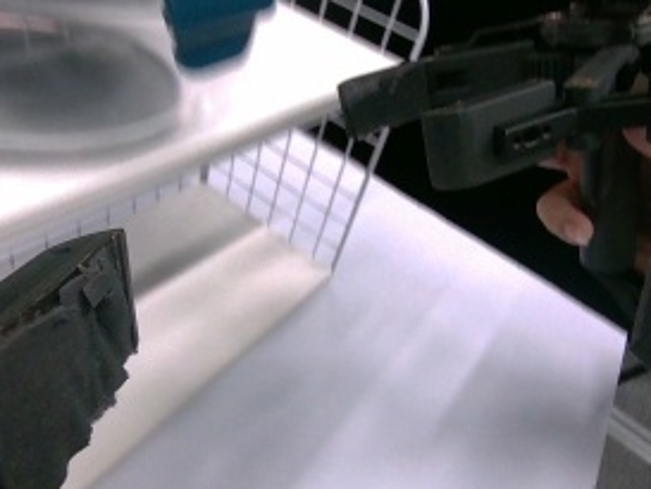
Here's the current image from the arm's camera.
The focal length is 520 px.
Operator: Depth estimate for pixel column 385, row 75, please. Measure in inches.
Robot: ~8.5 inches
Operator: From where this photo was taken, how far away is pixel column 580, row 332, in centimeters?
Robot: ~49.6 centimeters
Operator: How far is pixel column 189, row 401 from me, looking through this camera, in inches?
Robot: ~13.1 inches
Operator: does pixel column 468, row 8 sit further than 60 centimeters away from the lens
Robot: yes
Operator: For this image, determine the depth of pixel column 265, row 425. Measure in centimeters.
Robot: ~33.5 centimeters
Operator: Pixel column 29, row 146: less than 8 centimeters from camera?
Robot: no
